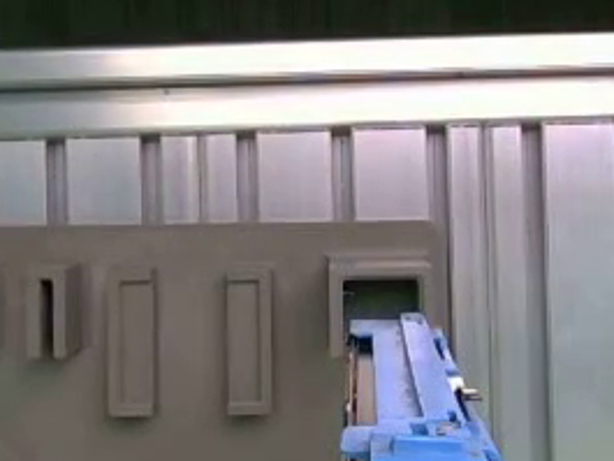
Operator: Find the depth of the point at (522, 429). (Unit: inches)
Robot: Estimated at 15.2 inches.
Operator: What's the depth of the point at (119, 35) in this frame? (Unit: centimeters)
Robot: Depth: 120.2 centimeters.
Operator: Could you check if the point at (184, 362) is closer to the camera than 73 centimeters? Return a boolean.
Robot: True
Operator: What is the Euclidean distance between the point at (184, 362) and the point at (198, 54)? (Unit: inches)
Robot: Best guess: 5.0 inches.
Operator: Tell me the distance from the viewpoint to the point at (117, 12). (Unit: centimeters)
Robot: I'd estimate 119.9 centimeters.
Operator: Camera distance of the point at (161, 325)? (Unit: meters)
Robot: It's roughly 0.380 meters from the lens.
